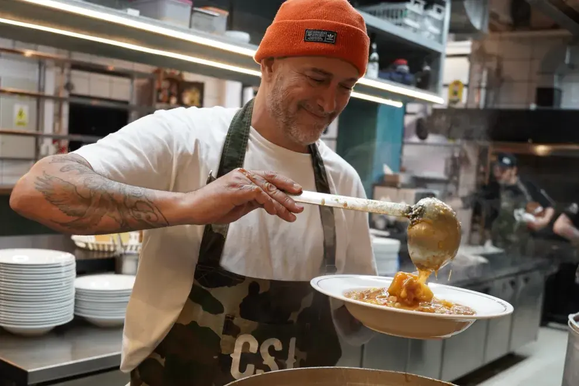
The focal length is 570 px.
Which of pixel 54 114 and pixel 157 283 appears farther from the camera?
pixel 54 114

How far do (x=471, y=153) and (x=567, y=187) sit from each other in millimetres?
864

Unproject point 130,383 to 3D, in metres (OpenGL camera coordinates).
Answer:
(-0.42, -0.50, -1.50)

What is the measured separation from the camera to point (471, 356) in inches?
146

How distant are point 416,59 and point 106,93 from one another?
142 inches

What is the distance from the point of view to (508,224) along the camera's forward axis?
484 centimetres

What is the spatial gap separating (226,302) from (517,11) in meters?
4.16

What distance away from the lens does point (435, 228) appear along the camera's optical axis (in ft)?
3.87

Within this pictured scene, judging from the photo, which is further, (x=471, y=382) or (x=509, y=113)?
(x=509, y=113)

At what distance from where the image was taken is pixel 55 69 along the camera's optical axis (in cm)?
580

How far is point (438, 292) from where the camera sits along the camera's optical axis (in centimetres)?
133

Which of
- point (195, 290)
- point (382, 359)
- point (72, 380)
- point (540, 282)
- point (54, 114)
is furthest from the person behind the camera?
point (54, 114)

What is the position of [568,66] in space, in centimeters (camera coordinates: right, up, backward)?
(233, 105, -473)

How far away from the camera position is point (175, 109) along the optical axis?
1485 millimetres

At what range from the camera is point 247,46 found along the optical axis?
2303mm

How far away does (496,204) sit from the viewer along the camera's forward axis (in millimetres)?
4938

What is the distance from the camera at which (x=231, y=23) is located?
2906 mm

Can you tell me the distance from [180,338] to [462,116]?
4.40m

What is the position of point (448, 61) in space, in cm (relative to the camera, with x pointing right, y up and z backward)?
(147, 121, -524)

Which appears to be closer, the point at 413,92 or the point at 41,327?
the point at 41,327

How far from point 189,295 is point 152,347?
0.16 m

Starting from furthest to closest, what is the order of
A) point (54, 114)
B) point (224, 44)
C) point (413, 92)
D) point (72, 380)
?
point (54, 114) → point (413, 92) → point (224, 44) → point (72, 380)

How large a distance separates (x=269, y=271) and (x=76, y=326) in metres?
1.00
